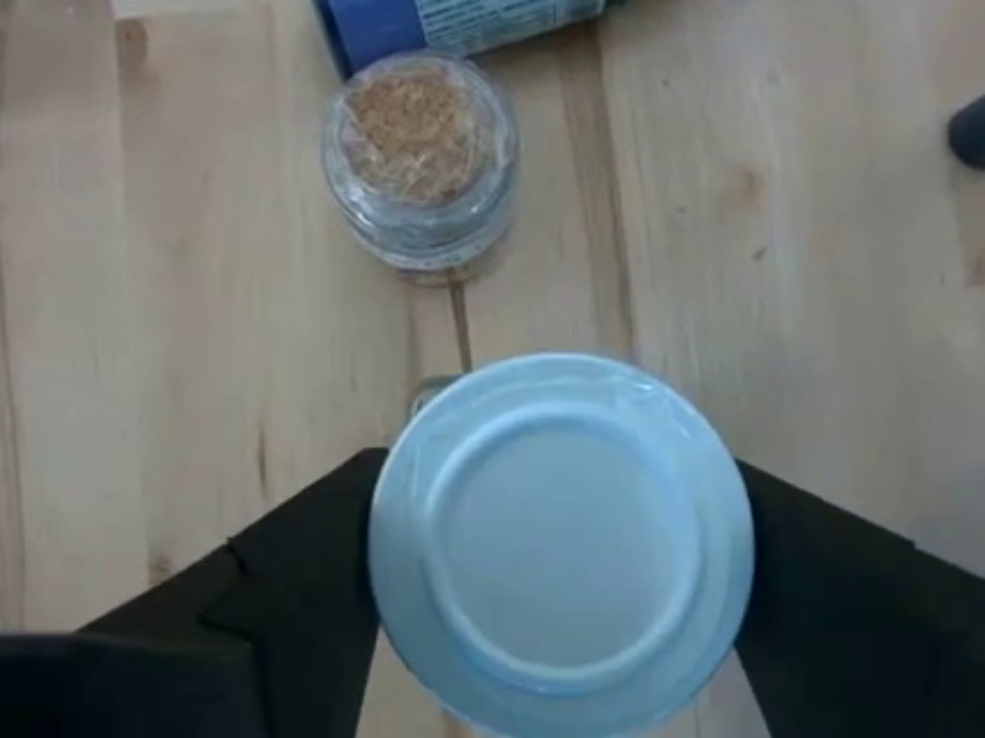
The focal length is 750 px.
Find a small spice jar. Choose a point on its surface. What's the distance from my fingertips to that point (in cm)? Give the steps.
Where the fingertips would meet: pixel (549, 483), depth ≈ 11.0 cm
Small spice jar: pixel (418, 151), depth ≈ 13.9 cm
Forward = object depth − fingertip depth = 13.9 − 11.0 = 2.9 cm
Right of the fingertips ≈ -2.1 cm
Down from the fingertips ≈ -5.7 cm
Distance = √(forward² + right² + down²) = √(2.9² + (-2.1)² + (-5.7)²) = 6.7 cm
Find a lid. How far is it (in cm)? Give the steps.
Position in the image: (561, 538)
Edges: (370, 550), (750, 550)
Apparent size = 750 − 370 = 380 px
Actual size ≈ 4.3 cm
Depth = focal length × actual size / apparent size = 750 × 4.3 / 380 = 8.5 cm
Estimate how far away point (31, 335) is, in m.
0.195
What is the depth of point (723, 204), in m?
0.197
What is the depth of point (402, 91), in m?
0.141
